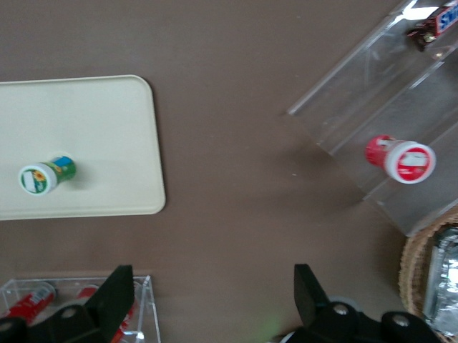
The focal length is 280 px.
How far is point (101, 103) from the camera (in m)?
0.502
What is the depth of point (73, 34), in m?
0.471
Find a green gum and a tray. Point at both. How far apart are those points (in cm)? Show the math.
Green gum: pixel (44, 175), depth ≈ 45.8 cm
Tray: pixel (108, 128), depth ≈ 51.6 cm
Gap across the image ≈ 12.0 cm
Depth gap = 51.6 − 45.8 = 5.8 cm
Total distance = √(gap across the image² + depth gap²) = √(12.0² + 5.8²) = 13.3 cm
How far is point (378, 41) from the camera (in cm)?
46.6
